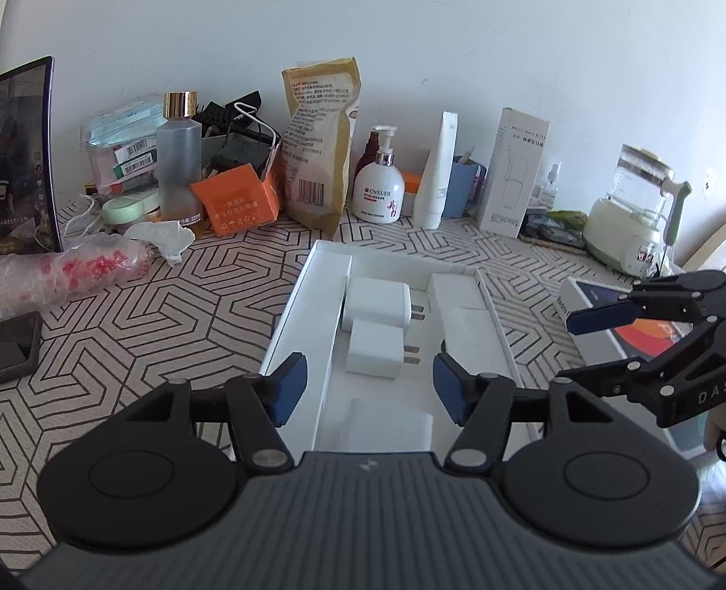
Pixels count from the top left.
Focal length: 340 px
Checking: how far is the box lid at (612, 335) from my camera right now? Roughly 268 mm
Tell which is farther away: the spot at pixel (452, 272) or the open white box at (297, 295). The spot at pixel (452, 272)
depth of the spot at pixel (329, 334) Roughly 239 mm
